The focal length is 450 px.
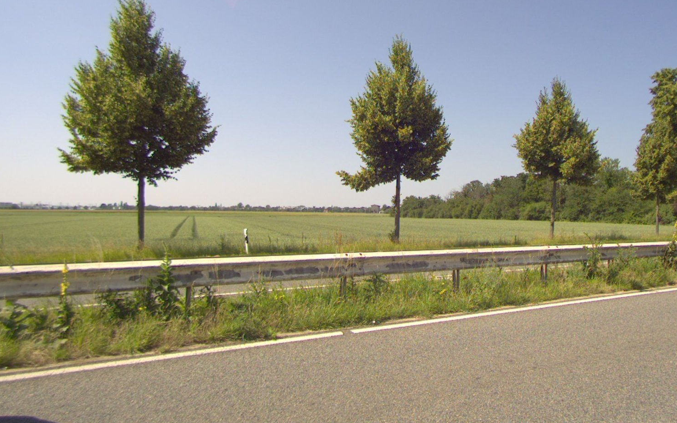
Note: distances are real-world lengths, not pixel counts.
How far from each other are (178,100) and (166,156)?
238 centimetres

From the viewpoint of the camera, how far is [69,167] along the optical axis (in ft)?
56.7

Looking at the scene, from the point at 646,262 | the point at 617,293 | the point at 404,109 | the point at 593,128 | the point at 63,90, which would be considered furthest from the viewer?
the point at 593,128

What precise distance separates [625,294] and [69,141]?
17.6 m

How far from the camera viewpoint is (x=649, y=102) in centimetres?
4221

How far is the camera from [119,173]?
1804 cm

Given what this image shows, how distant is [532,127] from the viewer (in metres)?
28.2

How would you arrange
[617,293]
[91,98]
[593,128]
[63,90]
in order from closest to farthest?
1. [617,293]
2. [91,98]
3. [63,90]
4. [593,128]

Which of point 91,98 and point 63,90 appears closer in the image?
point 91,98

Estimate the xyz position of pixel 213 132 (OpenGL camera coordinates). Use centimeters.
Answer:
(-560, 345, -2084)

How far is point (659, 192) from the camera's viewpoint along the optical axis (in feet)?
111

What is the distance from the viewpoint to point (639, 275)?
822cm

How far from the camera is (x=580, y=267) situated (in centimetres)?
773

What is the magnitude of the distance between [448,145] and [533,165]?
9.48m

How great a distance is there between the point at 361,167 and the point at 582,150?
1439 centimetres

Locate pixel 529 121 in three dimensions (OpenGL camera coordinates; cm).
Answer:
(1238, 557, -2814)

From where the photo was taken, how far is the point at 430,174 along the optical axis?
77.0ft

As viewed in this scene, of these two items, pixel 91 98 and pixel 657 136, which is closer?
pixel 91 98

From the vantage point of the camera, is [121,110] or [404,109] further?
[404,109]

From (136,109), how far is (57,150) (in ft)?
10.4

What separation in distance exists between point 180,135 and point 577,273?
51.0ft

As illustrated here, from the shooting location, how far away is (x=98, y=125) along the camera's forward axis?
1658 cm

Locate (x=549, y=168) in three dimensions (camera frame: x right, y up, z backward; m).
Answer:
(14.21, 2.74, -29.17)
